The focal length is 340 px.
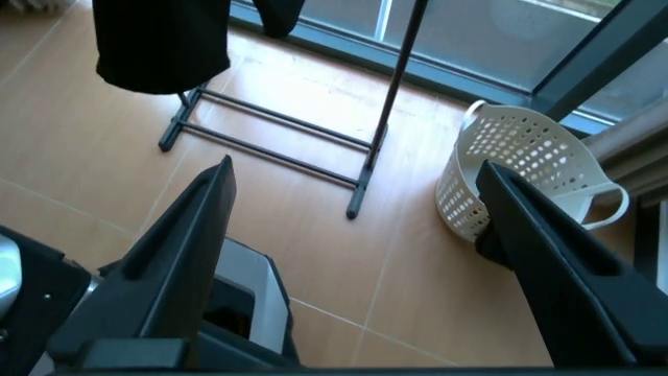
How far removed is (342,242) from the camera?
1.166 meters

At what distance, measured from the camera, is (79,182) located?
1.215 metres

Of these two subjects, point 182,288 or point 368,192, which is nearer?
point 182,288

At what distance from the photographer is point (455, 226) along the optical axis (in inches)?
42.91

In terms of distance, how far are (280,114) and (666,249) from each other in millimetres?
1406

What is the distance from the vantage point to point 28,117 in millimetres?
1296

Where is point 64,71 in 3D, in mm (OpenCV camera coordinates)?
(-1110, -479, 1382)

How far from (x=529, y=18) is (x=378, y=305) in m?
1.147

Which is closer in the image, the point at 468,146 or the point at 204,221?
the point at 204,221

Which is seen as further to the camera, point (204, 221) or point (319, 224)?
point (319, 224)

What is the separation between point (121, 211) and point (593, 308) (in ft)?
4.447

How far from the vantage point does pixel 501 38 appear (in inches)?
51.79

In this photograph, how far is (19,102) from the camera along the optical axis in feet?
4.330

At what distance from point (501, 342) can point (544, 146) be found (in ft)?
2.145

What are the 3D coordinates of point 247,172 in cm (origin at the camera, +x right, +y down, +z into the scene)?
(-31.1, -5.4, 125.3)

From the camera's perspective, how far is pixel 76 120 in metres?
1.307

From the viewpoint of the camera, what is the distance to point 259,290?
0.827 metres

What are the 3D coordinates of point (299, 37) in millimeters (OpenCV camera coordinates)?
(-140, -640, 1436)

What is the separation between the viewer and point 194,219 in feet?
0.491

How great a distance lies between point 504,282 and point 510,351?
0.212 m

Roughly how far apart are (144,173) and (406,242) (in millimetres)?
984
